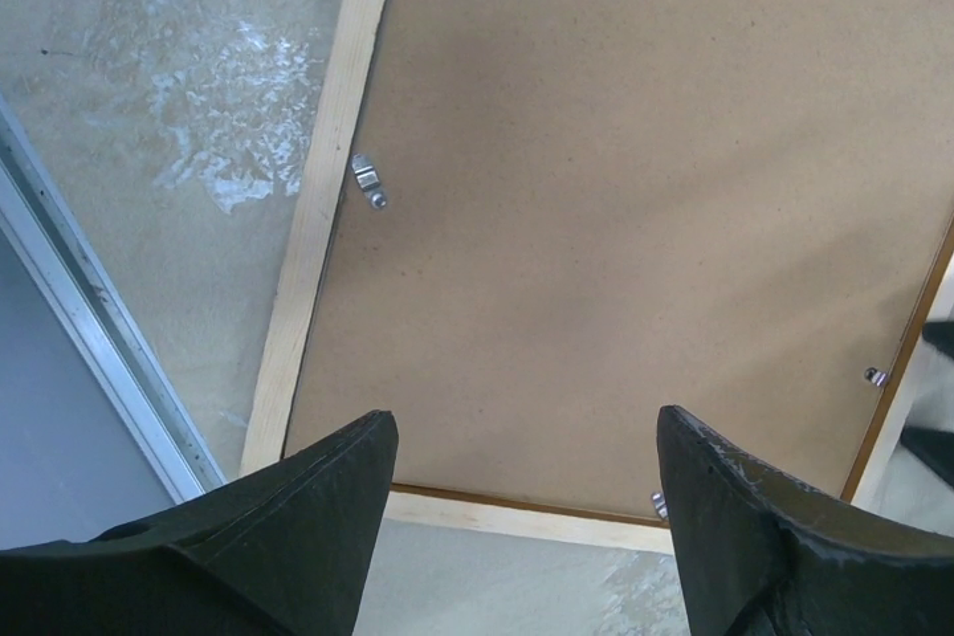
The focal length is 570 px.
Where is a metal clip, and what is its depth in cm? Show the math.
Location: (363, 168)
Edge pixels: (357, 155), (381, 208)
Span in pixels = sqrt((381 - 357)^2 + (208 - 155)^2) = 58 px
Physical span ≈ 2.4 cm
Depth = focal length * physical span / span in pixels = 570 * 2.4 / 58 = 23.6 cm
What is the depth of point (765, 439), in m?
0.33
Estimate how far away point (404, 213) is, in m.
0.25
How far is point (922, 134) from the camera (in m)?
0.30
